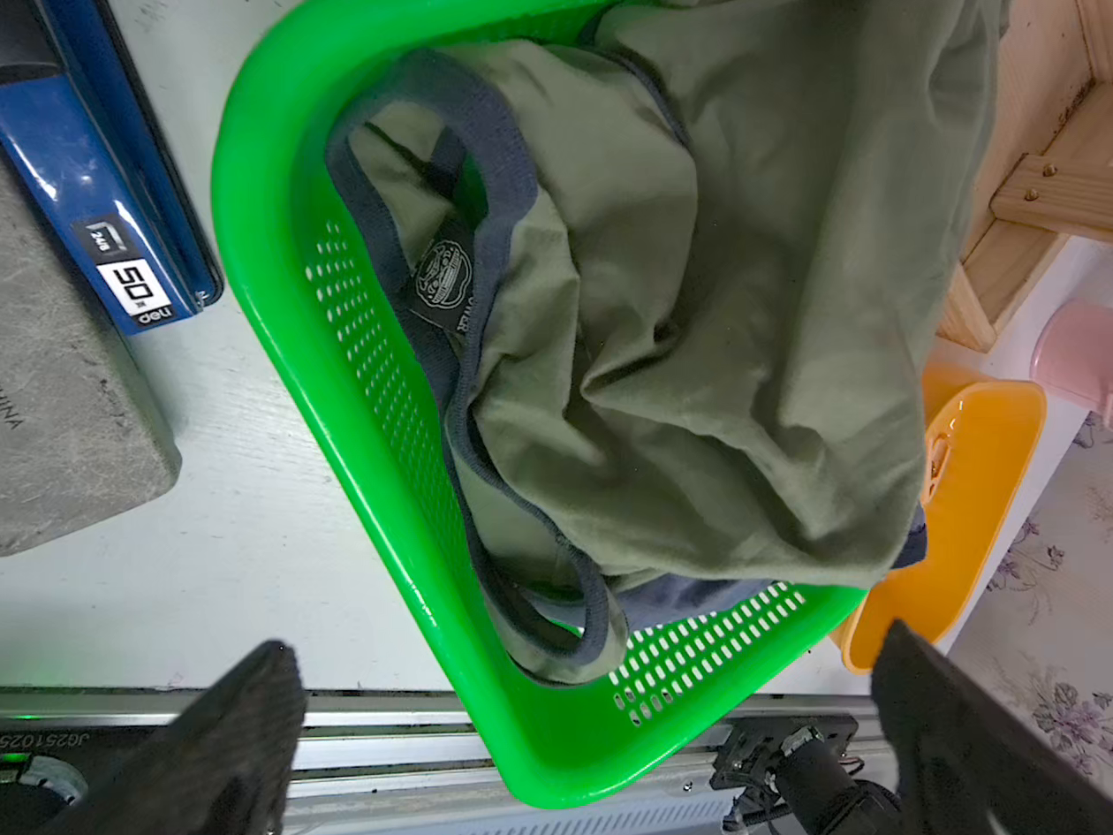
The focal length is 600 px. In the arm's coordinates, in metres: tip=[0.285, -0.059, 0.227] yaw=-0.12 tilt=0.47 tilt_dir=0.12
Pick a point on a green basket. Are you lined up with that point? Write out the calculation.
Green basket: at (571, 742)
Where the gripper would land: (387, 292)
Offset right in the picture: about 0.056 m
Offset up in the picture: about -0.220 m
Picture right, in the arm's axes = (cos(yaw), sin(yaw)) = (cos(-0.12), sin(-0.12)) = (0.993, -0.120)
Picture up, in the arm's axes = (-sin(yaw), cos(yaw)) = (0.120, 0.993)
Move = offset right * picture right + offset up * picture up = 0.056 * (0.993, -0.120) + (-0.220) * (0.120, 0.993) = (0.029, -0.225) m
Target = tip + move = (0.285, -0.059) + (0.029, -0.225) = (0.314, -0.284) m
Distance to move = sqrt(0.029^2 + (-0.225)^2) = 0.227 m
Lined up (within 0.02 m)? 0.227 >= 0.02, so no
